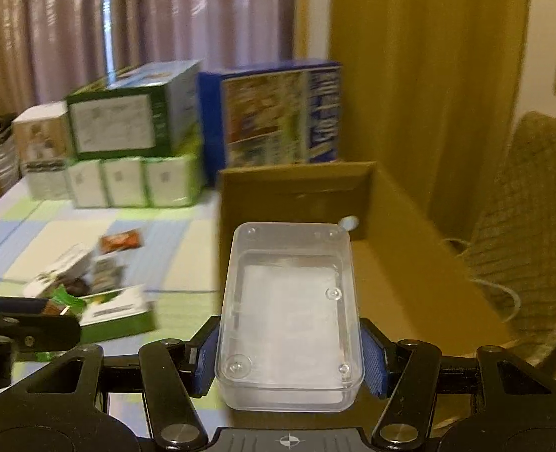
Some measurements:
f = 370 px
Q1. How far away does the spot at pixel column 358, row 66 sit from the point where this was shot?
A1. About 74.8 cm.

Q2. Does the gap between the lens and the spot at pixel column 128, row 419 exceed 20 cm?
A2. Yes.

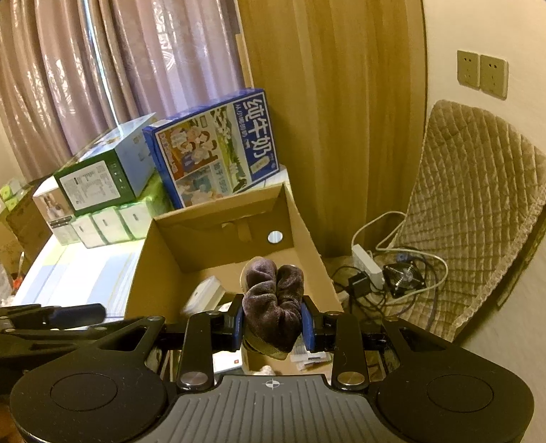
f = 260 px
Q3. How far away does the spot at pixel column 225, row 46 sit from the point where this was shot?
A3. About 117.3 cm.

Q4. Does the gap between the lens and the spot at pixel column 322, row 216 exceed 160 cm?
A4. No.

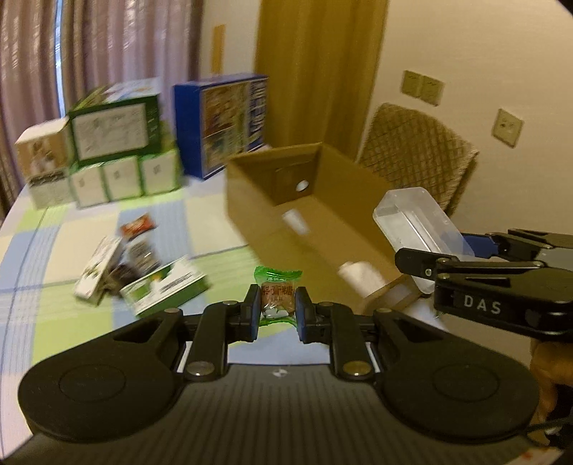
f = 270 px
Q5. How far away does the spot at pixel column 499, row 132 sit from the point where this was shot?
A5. About 53.4 cm.

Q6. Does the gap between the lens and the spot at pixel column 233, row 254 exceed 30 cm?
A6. Yes.

